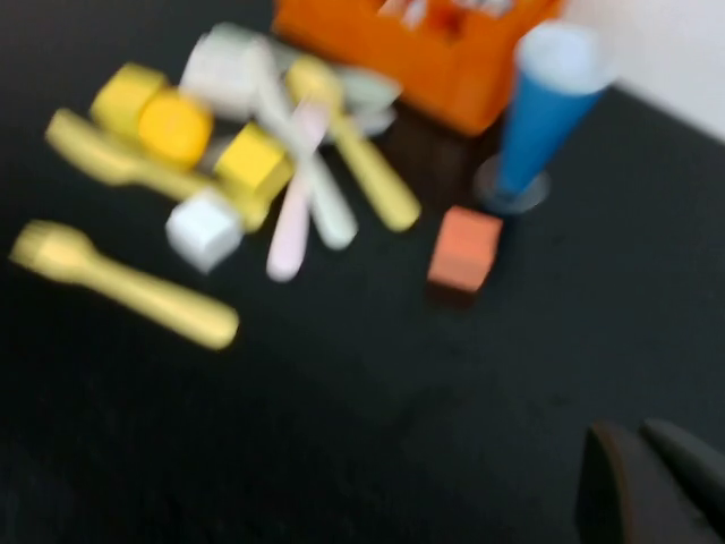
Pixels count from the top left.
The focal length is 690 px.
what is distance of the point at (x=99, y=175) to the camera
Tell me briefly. Looks like 48.5 cm.
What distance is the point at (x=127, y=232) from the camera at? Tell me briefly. It's 46.7 cm away.
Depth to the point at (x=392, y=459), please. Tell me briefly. Approximately 41.8 cm.
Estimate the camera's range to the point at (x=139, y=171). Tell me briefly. Roughly 48.3 cm.
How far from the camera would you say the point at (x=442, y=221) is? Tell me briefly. About 50.9 cm from the camera.
